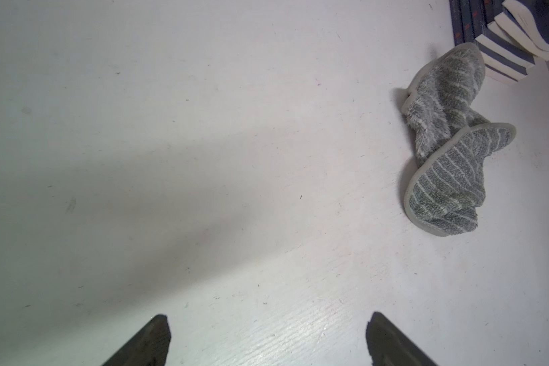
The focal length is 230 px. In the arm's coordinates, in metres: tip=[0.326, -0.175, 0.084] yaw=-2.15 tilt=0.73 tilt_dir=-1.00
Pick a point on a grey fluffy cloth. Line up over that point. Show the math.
Grey fluffy cloth: at (458, 138)
Going straight down, the gripper lands at: (234, 289)
Gap right in the image: about 0.250 m
Gap up in the image: about 0.143 m
Image right, in the arm's axes = (cos(yaw), sin(yaw)) = (cos(-2.15), sin(-2.15)) = (-0.547, -0.837)
Image up, in the arm's axes = (-sin(yaw), cos(yaw)) = (0.837, -0.547)
Move = gap right * image right + gap up * image up = 0.250 * (-0.547, -0.837) + 0.143 * (0.837, -0.547) = (-0.017, -0.287) m
Goal = tip + move = (0.326, -0.175) + (-0.017, -0.287) = (0.309, -0.462) m
Distance to move = sqrt((-0.017)^2 + (-0.287)^2) = 0.288 m
Lined up to begin with (within 0.02 m)? 0.288 >= 0.02, so no
